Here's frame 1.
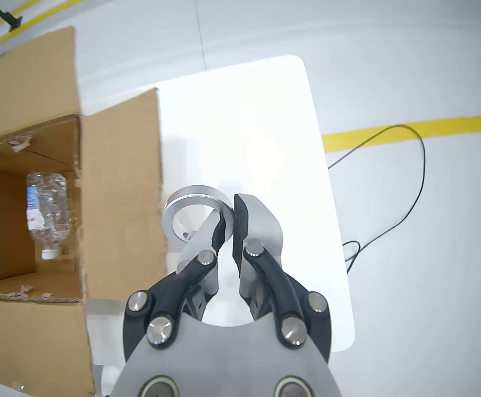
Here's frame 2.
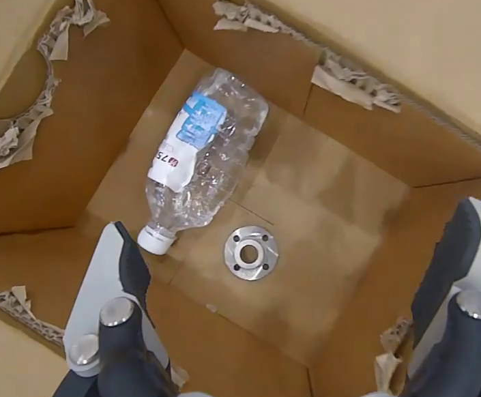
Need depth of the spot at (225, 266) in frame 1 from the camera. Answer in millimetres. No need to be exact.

About 344 millimeters.

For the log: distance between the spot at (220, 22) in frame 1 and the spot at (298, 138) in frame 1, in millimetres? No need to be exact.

About 1271 millimeters.

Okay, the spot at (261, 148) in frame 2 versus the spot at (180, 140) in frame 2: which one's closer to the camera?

The spot at (180, 140) in frame 2.

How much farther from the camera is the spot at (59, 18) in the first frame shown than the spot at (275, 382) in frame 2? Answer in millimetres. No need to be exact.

917 millimeters.

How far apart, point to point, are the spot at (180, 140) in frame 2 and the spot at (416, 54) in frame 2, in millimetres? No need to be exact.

About 204 millimeters.

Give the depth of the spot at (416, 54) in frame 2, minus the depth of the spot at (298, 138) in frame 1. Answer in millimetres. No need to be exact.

-187 millimeters.

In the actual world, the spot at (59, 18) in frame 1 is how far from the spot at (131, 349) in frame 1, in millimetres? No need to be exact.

About 2312 millimeters.

